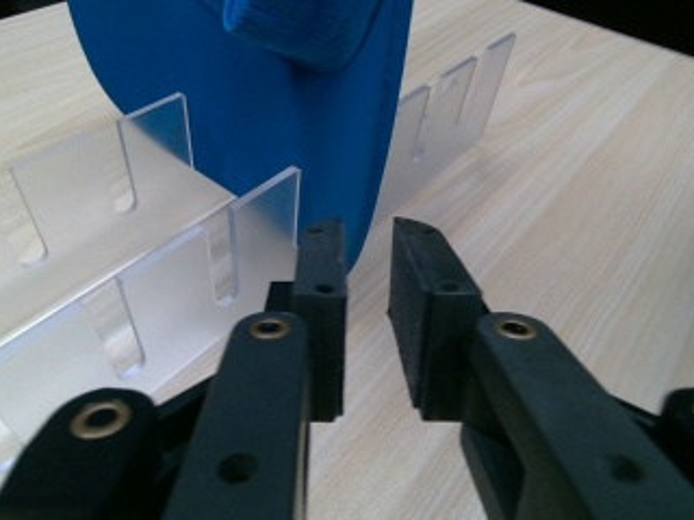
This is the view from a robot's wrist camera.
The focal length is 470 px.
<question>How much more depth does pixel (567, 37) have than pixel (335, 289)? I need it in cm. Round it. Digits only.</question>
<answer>32</answer>
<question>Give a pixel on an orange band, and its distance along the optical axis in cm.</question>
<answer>Not in frame.</answer>
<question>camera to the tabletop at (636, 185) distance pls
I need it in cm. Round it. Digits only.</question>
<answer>27</answer>
